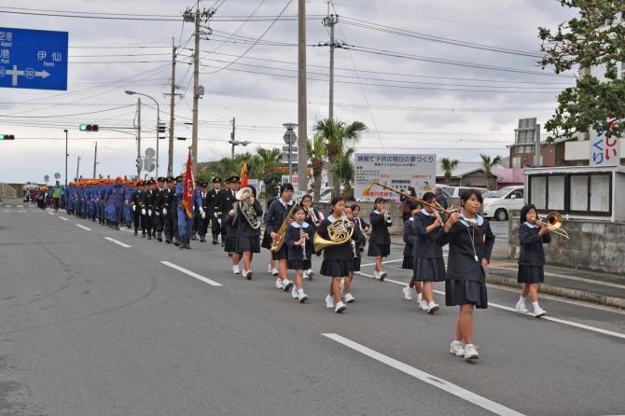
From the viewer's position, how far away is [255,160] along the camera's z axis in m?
46.0

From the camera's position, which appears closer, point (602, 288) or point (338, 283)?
point (338, 283)

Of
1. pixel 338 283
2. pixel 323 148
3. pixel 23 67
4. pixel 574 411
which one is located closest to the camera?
pixel 574 411

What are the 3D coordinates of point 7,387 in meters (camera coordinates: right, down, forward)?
(-2.39, 1.41, 5.79)

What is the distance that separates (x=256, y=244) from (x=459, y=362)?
6977mm

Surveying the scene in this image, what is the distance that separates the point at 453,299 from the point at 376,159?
20415 millimetres

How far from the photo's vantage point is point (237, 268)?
14.0m

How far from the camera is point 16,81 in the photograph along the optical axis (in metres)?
24.6

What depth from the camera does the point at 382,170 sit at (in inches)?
1076

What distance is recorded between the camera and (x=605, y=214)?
1659cm

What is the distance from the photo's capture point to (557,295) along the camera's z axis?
1248 cm

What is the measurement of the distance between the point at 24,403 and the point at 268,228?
7.57 meters

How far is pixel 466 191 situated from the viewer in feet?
23.6

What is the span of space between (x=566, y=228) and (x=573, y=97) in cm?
474

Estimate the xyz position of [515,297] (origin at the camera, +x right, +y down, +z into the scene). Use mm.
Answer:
(3321, 1458, 12094)

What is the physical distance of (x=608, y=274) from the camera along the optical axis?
1470 centimetres

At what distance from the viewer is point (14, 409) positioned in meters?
5.22

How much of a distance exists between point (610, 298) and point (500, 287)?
2329 mm

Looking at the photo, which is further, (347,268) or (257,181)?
(257,181)

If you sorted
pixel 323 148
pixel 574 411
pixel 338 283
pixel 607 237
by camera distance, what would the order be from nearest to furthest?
pixel 574 411 < pixel 338 283 < pixel 607 237 < pixel 323 148

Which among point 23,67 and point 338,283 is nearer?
point 338,283

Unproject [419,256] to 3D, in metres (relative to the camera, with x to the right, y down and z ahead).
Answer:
(1.46, 0.67, 10.13)

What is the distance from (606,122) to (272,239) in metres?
5.97
